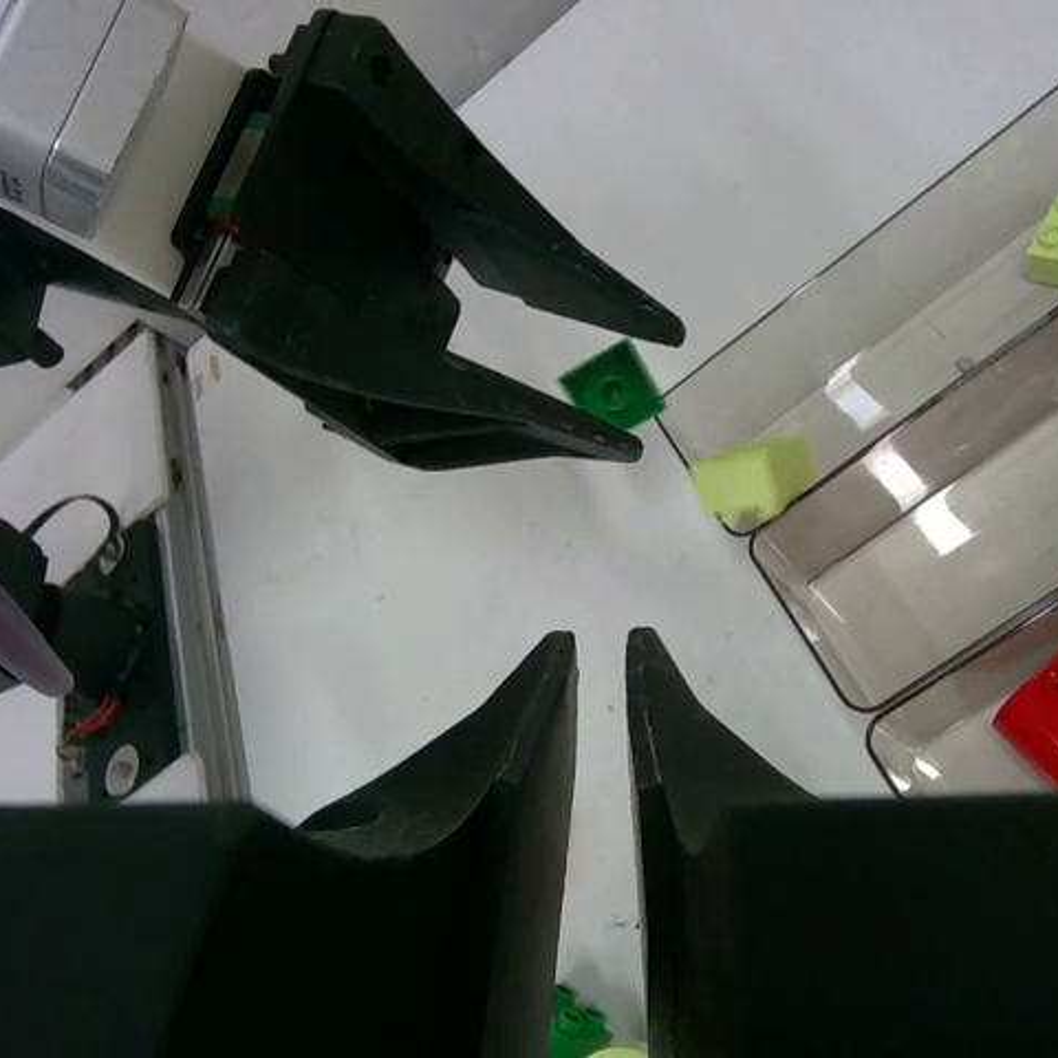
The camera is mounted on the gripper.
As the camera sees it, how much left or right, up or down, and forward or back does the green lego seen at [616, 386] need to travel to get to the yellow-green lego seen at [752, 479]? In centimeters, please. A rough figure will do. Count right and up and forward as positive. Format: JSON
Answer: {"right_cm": 5, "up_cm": -3, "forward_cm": 3}
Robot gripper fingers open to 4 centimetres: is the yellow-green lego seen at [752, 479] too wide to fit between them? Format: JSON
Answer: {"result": false}
